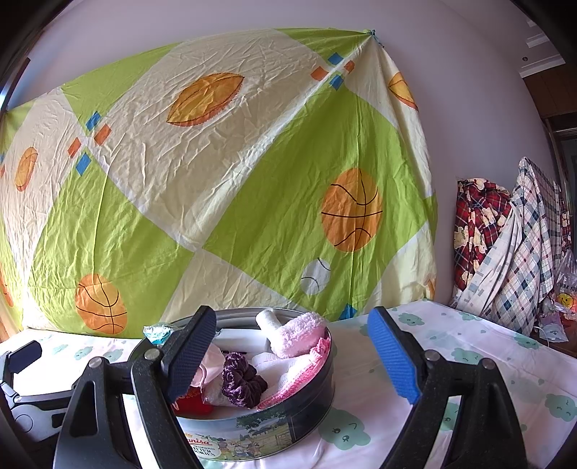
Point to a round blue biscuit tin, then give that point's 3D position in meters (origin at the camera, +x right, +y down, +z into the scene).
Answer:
(310, 408), at (0.018, 0.147, 0.165)

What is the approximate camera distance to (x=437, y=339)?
0.936ft

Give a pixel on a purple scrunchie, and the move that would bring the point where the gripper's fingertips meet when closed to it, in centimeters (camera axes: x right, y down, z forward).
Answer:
[242, 383], offset (-4.8, 9.7, 5.7)

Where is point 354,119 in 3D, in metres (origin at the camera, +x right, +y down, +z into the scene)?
(0.138, -0.278, 0.406)

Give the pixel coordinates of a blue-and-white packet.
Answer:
(157, 332)

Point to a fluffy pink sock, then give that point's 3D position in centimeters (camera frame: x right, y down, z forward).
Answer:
(299, 333), at (1.0, 10.0, 24.7)

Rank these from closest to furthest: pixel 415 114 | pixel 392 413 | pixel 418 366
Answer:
pixel 418 366 < pixel 392 413 < pixel 415 114

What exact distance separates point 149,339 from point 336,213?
385mm

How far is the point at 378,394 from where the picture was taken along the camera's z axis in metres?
0.20

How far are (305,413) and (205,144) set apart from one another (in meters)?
0.41

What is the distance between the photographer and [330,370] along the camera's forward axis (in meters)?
0.20

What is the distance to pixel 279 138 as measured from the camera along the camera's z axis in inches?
14.33

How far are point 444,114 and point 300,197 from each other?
547mm

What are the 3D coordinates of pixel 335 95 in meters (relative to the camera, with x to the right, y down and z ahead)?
(0.095, -0.325, 0.384)

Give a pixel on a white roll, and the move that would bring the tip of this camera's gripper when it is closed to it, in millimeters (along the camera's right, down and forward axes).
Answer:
(268, 320), offset (-37, 80, 216)

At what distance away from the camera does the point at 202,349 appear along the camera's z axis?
0.10 m

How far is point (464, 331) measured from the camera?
279 millimetres

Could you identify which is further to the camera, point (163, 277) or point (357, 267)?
point (357, 267)

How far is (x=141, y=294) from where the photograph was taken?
0.35 m

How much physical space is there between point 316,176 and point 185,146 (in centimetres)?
25.2

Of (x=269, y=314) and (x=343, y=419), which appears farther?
(x=269, y=314)

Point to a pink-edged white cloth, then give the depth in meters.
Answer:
(291, 375), 0.198 meters

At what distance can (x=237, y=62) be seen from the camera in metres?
0.33
